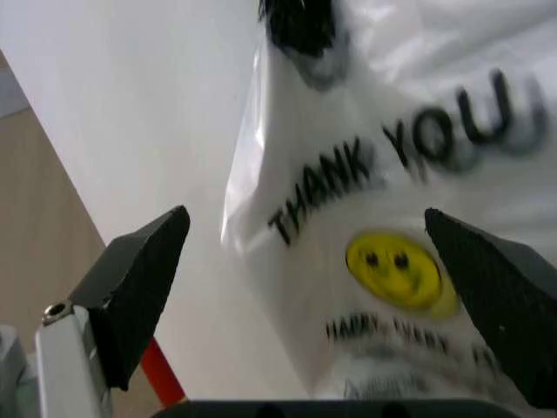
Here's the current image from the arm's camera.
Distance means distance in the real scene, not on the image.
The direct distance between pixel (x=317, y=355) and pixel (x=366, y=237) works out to 13.8cm.
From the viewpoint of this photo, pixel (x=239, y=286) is 46.9cm away.
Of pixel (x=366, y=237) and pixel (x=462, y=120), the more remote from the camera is pixel (x=366, y=237).
